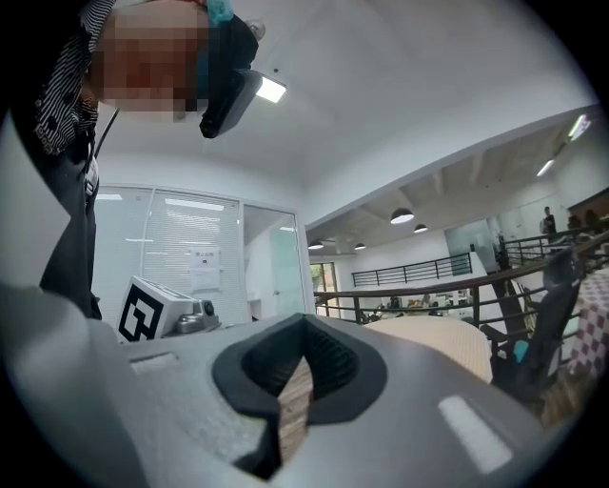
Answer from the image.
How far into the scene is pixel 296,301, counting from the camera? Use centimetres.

222.7 cm

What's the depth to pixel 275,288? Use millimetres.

2051 mm

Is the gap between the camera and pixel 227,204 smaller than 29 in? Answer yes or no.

No

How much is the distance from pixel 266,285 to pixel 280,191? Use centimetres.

157.6 cm

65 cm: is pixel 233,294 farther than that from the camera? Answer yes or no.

Yes

